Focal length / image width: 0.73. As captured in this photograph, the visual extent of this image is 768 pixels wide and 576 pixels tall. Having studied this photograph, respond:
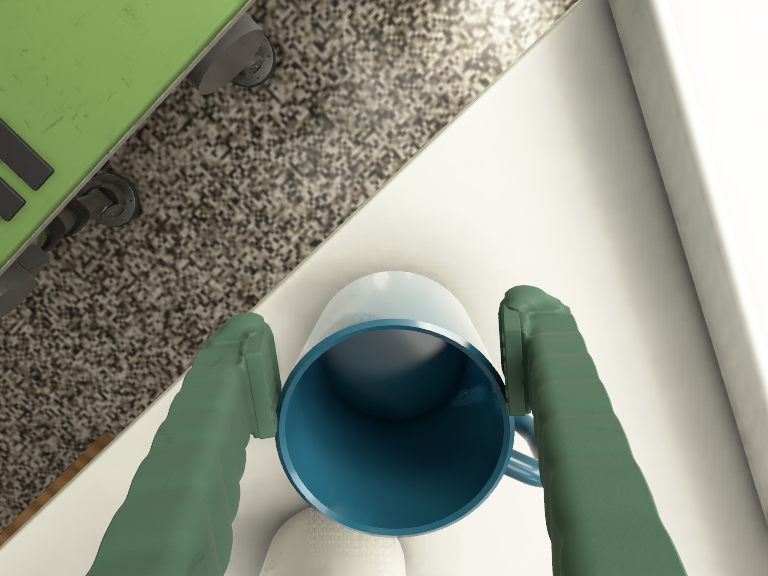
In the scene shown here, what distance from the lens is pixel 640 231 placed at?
307 millimetres

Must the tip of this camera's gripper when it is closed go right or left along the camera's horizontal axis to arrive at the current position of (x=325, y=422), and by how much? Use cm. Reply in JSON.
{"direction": "left", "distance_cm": 2.9}

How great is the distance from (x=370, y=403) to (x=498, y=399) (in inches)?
4.33

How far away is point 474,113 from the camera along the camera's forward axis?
0.295 metres

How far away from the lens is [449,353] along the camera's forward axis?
0.299 meters

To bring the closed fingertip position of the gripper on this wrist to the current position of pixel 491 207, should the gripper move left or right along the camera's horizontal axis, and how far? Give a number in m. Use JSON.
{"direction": "right", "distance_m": 0.056}

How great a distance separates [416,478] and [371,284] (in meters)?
0.090

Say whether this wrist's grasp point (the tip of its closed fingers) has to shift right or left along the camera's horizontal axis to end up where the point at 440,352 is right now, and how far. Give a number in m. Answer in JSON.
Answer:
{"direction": "right", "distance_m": 0.028}

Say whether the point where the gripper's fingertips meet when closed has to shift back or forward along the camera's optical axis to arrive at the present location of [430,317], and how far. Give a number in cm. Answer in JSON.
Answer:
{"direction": "back", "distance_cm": 2.1}

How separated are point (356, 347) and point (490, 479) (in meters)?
0.108

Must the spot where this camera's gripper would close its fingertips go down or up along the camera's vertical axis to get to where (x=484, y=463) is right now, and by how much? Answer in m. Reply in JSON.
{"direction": "down", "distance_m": 0.045}

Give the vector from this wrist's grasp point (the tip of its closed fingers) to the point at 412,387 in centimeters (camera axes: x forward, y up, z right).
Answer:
(7.2, -2.8, 1.4)

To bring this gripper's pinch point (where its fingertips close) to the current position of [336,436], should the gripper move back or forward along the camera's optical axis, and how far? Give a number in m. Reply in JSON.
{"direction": "forward", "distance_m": 0.038}

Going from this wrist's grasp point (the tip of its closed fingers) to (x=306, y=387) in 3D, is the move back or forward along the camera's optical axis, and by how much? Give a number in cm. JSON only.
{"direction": "forward", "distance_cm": 2.7}

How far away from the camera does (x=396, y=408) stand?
0.307m

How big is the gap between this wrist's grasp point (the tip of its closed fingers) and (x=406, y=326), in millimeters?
33

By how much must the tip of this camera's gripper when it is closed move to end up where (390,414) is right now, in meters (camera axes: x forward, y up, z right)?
(0.076, -0.043, 0.002)

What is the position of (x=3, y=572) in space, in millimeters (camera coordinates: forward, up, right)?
(366, -183, -244)

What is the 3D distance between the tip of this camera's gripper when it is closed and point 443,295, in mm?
48

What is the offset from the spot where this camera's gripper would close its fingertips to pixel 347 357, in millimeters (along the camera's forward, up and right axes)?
(69, -12, -21)
